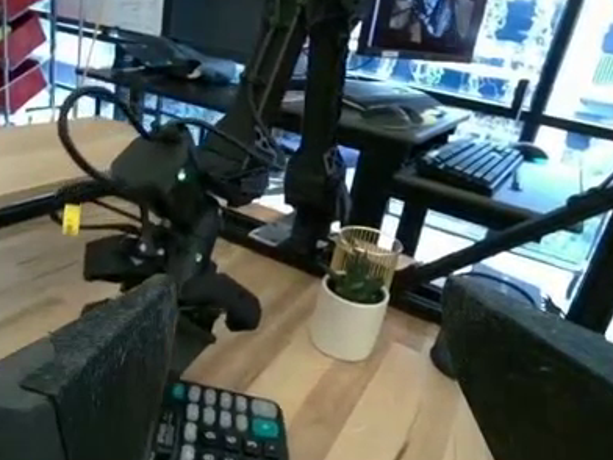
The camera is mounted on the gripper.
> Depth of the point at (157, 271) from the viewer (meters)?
0.418 m
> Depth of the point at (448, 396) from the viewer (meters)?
0.547 m
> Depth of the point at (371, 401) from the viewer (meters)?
0.516 m
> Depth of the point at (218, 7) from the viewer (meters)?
3.198 m
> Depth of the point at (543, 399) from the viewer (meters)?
0.079 m
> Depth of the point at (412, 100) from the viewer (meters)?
1.206 m
